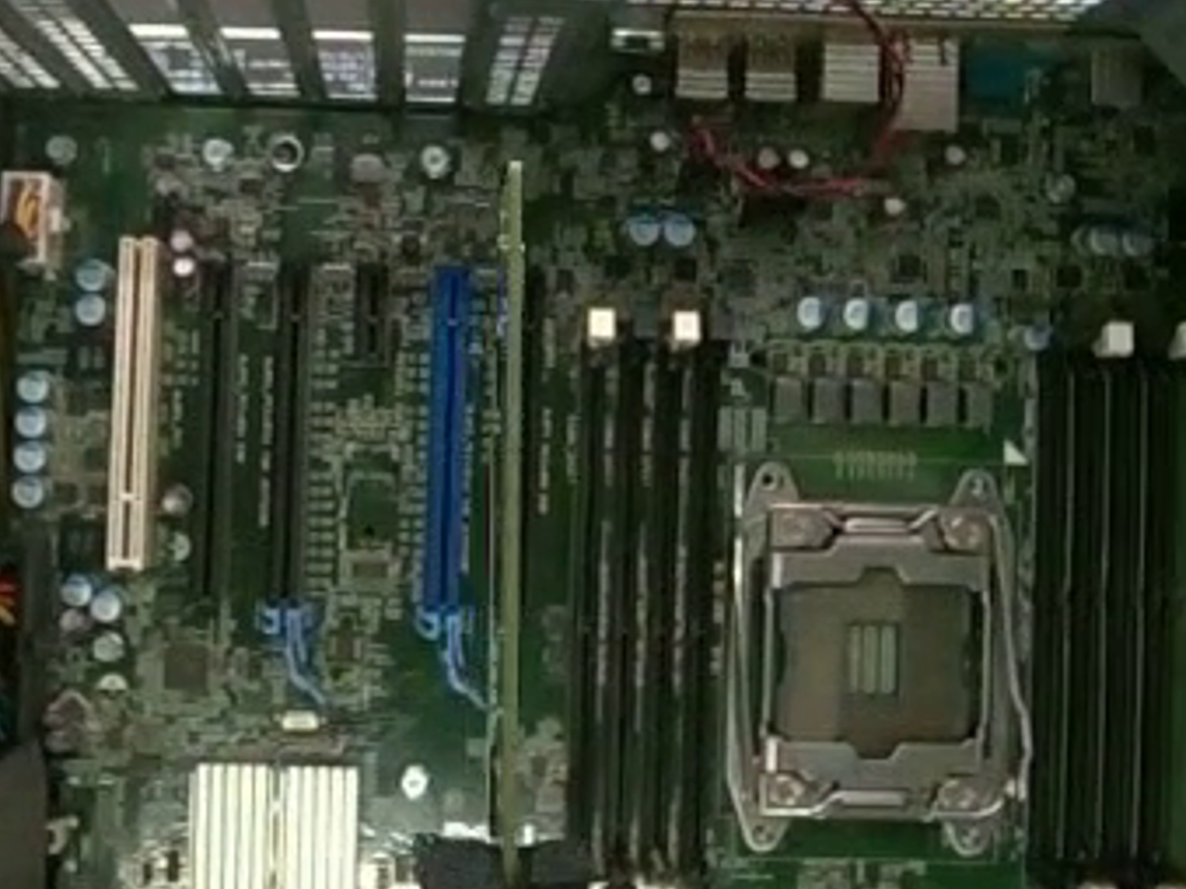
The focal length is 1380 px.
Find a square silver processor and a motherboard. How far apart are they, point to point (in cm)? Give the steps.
Square silver processor: at (872, 631), depth ≈ 36.7 cm
Motherboard: at (676, 484), depth ≈ 36.8 cm
Difference in the image plane ≈ 6.5 cm
Depth difference = 36.8 - 36.7 = 0.1 cm
Straight-line distance = sqrt(difference in the image plane^2 + depth difference^2) = sqrt(6.5^2 + 0.1^2) = 6.5 cm
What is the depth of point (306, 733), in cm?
36.5
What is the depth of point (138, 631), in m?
0.366
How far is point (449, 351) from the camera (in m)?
0.360
